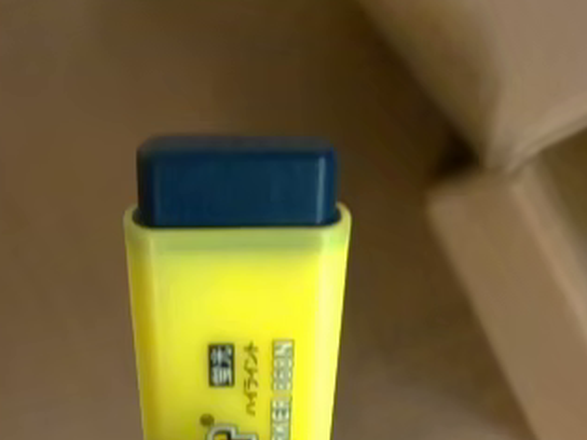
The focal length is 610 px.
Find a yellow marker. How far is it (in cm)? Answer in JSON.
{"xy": [237, 224], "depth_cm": 6.8}
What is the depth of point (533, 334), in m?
0.217
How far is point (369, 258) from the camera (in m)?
0.280
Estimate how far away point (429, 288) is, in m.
0.280
